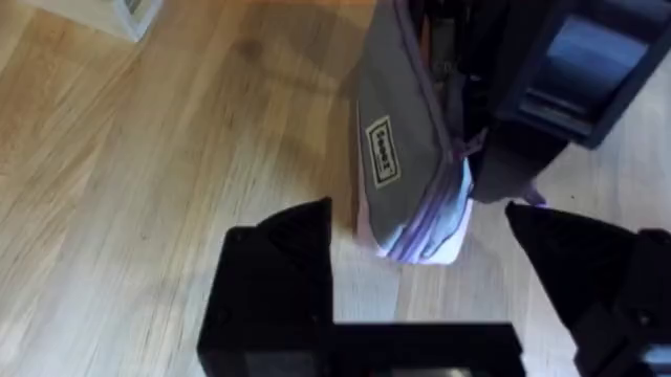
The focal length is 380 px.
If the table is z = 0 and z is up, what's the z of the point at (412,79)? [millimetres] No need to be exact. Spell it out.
Seventy-nine millimetres.

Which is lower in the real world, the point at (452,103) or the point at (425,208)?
The point at (425,208).

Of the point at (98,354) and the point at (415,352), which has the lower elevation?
The point at (98,354).

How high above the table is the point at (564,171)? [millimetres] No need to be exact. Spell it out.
Zero millimetres.

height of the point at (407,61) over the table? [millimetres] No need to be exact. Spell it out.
Seventy-eight millimetres.

